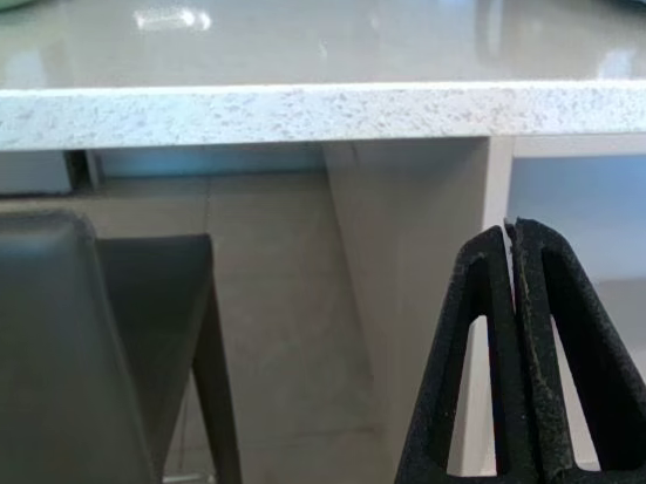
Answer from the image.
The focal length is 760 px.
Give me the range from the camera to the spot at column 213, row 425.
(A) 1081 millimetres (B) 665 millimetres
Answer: A
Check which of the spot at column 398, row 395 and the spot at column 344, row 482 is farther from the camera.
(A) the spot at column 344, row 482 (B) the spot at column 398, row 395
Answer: A
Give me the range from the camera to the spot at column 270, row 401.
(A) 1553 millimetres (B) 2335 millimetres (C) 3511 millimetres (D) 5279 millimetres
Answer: A
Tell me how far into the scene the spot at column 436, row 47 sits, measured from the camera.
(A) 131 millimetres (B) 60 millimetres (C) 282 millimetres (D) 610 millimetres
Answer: D
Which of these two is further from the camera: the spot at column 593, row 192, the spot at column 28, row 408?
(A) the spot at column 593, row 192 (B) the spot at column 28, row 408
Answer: A
